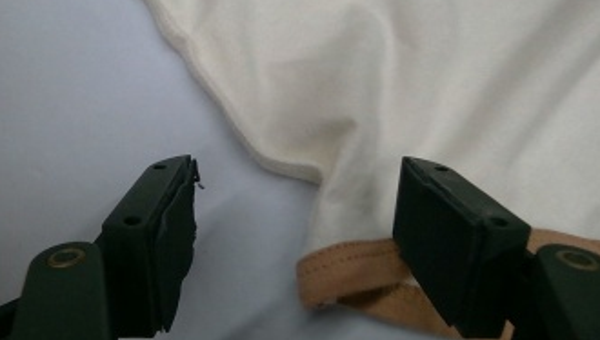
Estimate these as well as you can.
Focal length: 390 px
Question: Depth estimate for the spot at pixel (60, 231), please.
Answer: 10.6cm

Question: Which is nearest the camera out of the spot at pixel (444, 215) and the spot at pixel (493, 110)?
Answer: the spot at pixel (444, 215)

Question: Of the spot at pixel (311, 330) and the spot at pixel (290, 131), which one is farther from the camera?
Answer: the spot at pixel (290, 131)

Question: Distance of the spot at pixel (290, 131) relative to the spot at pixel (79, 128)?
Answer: 6.7cm

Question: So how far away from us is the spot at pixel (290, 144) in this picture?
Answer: 12.4cm

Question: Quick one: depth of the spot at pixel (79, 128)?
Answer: 11.8cm

